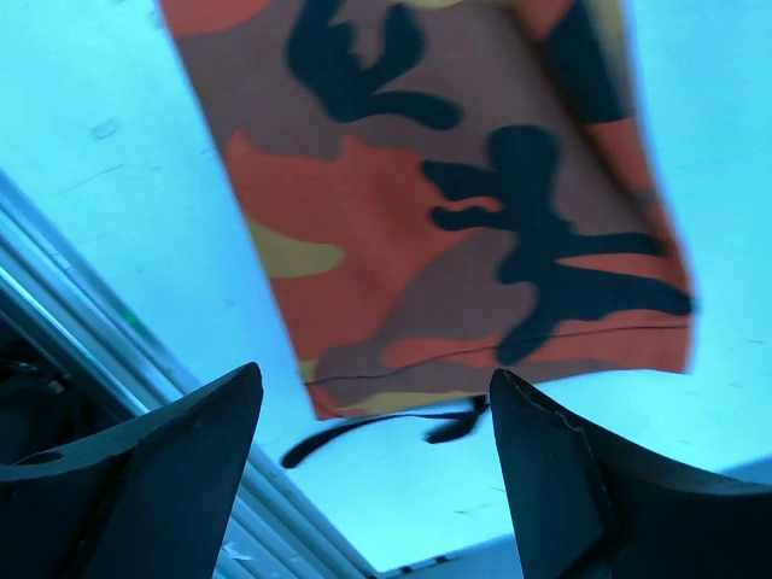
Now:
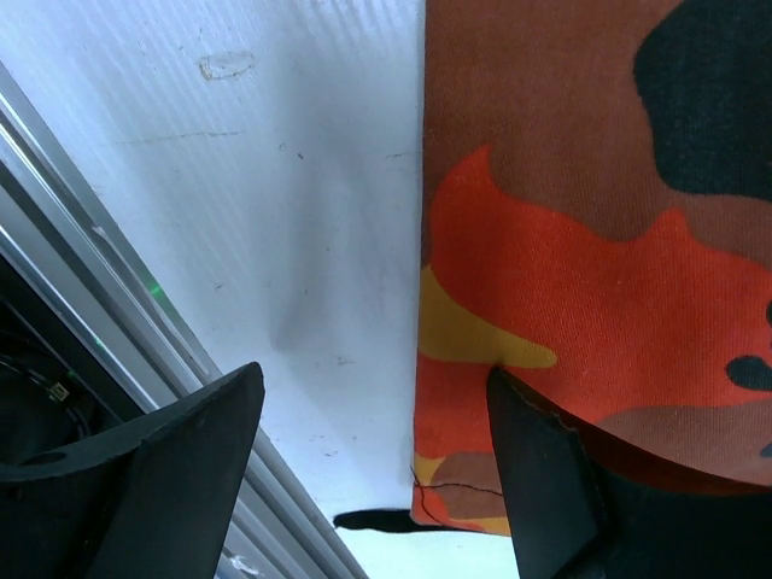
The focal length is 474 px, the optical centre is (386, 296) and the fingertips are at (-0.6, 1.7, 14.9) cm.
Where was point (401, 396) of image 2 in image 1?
[272, 313]
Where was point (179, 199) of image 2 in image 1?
[103, 216]
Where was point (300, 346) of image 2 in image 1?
[203, 297]
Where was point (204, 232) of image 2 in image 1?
[123, 234]
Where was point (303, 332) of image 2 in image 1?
[199, 281]
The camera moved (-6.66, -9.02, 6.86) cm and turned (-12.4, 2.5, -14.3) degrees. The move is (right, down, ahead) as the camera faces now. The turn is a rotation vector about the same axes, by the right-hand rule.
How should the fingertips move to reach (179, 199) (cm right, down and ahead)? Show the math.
Same point in image 1: (103, 216)
Lens distortion: small
With the camera's turn undone = (103, 216) rotated by (12.4, -2.5, 14.3) degrees = (95, 21)
Disparity in y = 21 - 199 = -178 px
Pixels from centre = 21 - 296 = -275 px
Depth = (focal length * move down - pixels from centre * move ahead) / disparity = (474 * (-9.02) - (-275) * 6.86) / (-178) = (-4275.48 - (-1886.5)) / (-178) = -2388.98 / (-178) = 13.4 cm
Right of the camera = (x - centre x) * depth / focal length = (179 - 386) * 13.4 / 474 = -5.9 cm
Down from the camera = (y - centre y) * depth / focal length = (199 - 296) * 13.4 / 474 = -2.7 cm
From the fingertips = (right, down, depth) - fingertips = (-5.9, -2.7, 13.4) - (-0.6, 1.7, 14.9) = (-5.3, -4.4, -1.5) cm
Between the fingers? no
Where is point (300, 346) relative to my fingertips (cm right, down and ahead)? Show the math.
Same point in image 1: (203, 297)
Lens distortion: small
With the camera's turn undone = (203, 297) rotated by (12.4, -2.5, 14.3) degrees = (191, 142)
Disparity in y = 142 - 346 = -204 px
Pixels from centre = 142 - 296 = -154 px
Depth = (focal length * move down - pixels from centre * move ahead) / disparity = (474 * (-9.02) - (-154) * 6.86) / (-204) = (-4275.48 - (-1056.44)) / (-204) = -3219.04 / (-204) = 15.8 cm
Right of the camera = (x - centre x) * depth / focal length = (300 - 386) * 15.8 / 474 = -2.9 cm
Down from the camera = (y - centre y) * depth / focal length = (346 - 296) * 15.8 / 474 = 1.7 cm
From the fingertips = (right, down, depth) - fingertips = (-2.9, 1.7, 15.8) - (-0.6, 1.7, 14.9) = (-2.3, 0.0, 0.9) cm
Between the fingers? maybe
